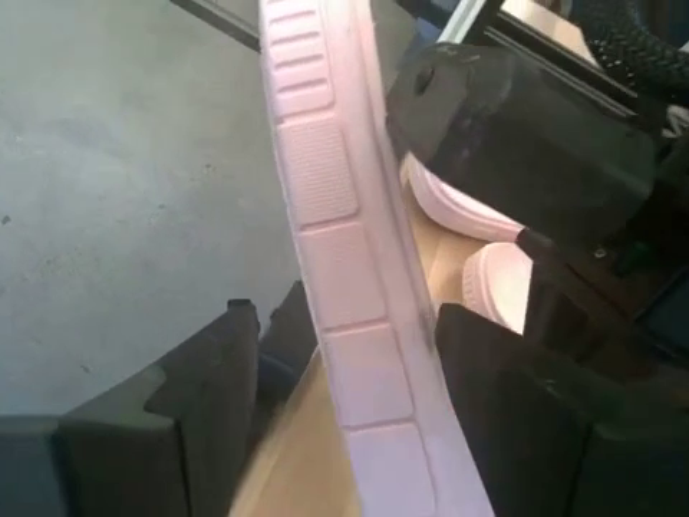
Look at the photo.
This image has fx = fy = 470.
camera to the spot at [55, 259] longer than camera to the spot at [204, 117]? Reply YES or NO.

NO

camera to the spot at [56, 183] longer than camera to the spot at [335, 204]? Reply YES or NO.

YES

camera to the spot at [254, 187] longer than camera to the spot at [297, 56]? Reply YES or NO.

YES

please estimate depth for the spot at [157, 260]
Report lengths in mm.

1102

What distance is there between the spot at [335, 204] and the spot at [204, 117]? Report lengths in mm.

1421

